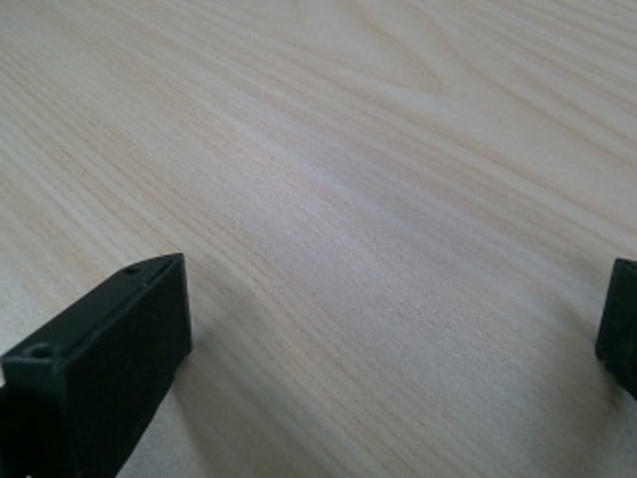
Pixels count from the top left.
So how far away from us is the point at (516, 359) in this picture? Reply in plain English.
Estimated at 9.4 centimeters.
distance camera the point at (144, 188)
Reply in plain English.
The camera is 12.2 centimeters from the point at (144, 188).
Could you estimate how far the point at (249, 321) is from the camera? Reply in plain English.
About 10.3 centimeters.
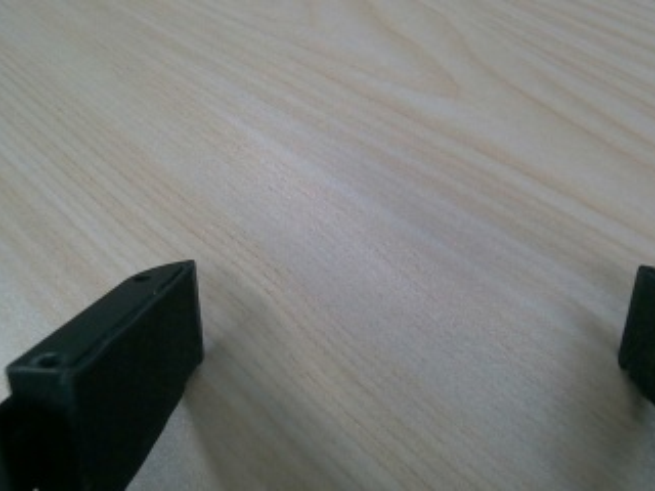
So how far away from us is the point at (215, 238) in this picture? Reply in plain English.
Estimated at 11.5 centimeters.
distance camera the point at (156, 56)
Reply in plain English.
The camera is 14.8 centimeters from the point at (156, 56).
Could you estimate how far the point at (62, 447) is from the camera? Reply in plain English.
About 5.4 centimeters.
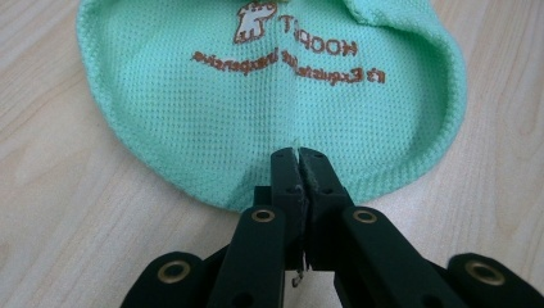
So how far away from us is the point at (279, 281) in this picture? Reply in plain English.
Estimated at 5.0 centimeters.
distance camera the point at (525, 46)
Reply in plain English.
The camera is 15.3 centimeters from the point at (525, 46).
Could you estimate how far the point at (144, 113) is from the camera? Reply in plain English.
About 10.1 centimeters.
